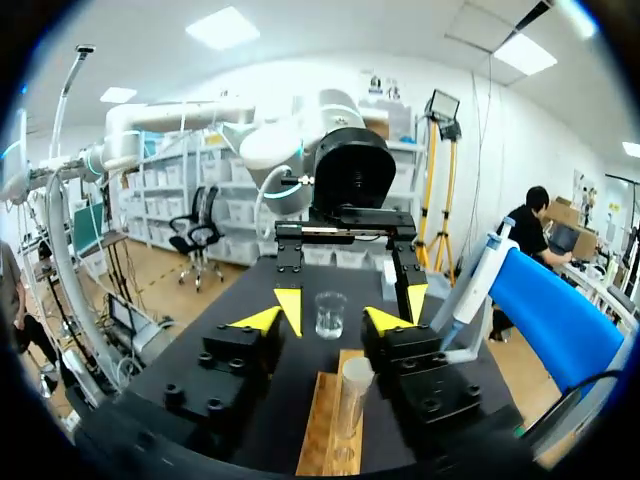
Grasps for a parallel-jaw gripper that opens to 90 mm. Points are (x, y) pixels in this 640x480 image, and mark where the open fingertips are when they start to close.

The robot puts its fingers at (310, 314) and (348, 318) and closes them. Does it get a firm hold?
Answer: Yes

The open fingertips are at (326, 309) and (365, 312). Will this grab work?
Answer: No

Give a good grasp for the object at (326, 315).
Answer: [[310, 311], [349, 313]]

